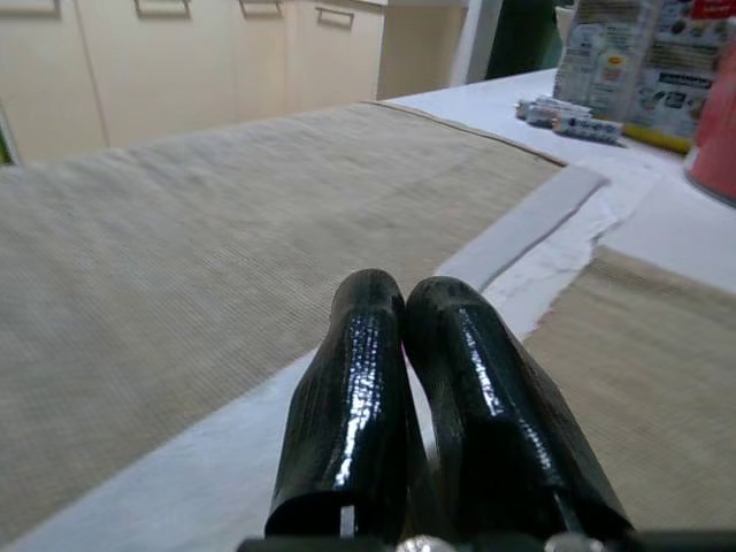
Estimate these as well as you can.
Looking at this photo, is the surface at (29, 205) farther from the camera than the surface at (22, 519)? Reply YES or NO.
YES
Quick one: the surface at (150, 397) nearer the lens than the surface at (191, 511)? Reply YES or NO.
NO
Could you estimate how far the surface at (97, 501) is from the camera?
Close to 8.5 centimeters.
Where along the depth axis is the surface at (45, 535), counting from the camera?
I'd say 8.0 centimeters.
